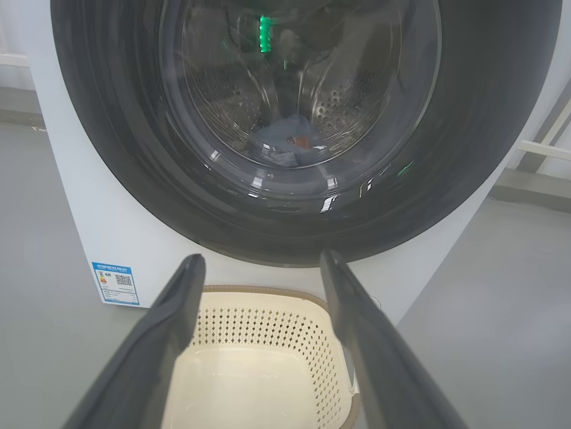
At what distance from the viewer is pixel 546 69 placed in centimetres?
27.0

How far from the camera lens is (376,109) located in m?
0.339

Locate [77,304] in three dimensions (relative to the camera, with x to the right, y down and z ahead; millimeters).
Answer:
(-396, 173, 527)

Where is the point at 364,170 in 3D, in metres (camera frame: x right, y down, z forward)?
(0.102, -0.056, 0.373)

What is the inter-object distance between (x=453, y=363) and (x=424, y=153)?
0.459 metres

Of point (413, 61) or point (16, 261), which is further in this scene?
point (16, 261)

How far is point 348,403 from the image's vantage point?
0.373 m

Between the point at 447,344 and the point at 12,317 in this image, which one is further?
the point at 447,344

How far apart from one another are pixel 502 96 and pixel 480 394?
52.2 centimetres

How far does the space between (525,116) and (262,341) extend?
491 mm

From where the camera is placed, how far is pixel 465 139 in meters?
0.303

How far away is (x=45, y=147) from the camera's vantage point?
2.905 ft

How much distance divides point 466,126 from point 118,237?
18.49 inches

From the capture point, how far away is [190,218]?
0.361 meters

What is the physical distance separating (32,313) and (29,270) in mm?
113

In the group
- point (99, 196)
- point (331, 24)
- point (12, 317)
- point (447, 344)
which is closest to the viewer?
point (331, 24)

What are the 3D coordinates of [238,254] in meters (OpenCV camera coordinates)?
(-0.063, 0.055, 0.390)

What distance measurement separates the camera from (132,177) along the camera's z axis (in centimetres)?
33.1

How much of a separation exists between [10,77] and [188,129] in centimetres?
121.2

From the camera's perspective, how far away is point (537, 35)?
24.9 cm

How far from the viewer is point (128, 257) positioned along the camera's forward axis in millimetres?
444

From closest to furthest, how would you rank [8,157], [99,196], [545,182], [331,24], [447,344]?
[331,24] → [99,196] → [447,344] → [8,157] → [545,182]

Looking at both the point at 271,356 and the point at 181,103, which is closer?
the point at 181,103
